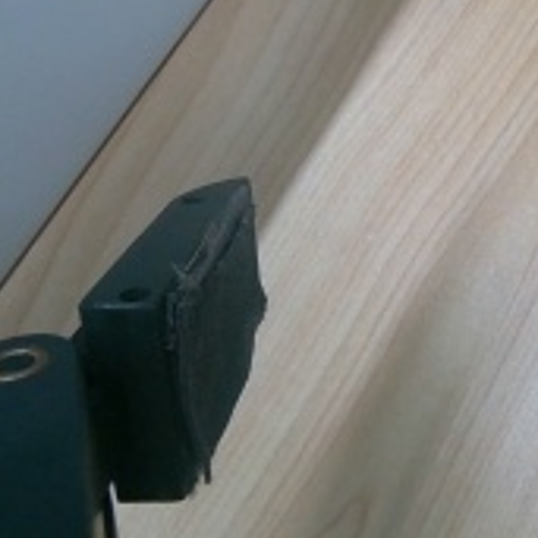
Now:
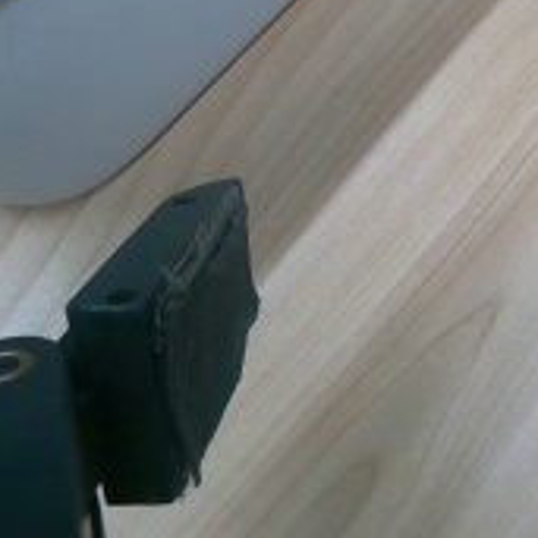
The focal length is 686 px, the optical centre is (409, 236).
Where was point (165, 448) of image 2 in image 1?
on the gripper
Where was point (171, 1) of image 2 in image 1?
out of view
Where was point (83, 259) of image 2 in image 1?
out of view
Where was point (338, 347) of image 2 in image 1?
out of view
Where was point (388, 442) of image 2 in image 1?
out of view
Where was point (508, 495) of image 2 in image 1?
out of view
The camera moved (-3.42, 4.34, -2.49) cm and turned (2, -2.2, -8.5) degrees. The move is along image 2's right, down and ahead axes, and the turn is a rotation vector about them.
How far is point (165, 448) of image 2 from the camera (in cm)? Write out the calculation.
Match in image 1: it moves with the camera, so can't triangulate
Depth by eye ≈ 7.0 cm
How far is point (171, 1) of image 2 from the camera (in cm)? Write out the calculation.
Match in image 1: out of view, so can't triangulate
Depth by eye ≈ 13.9 cm
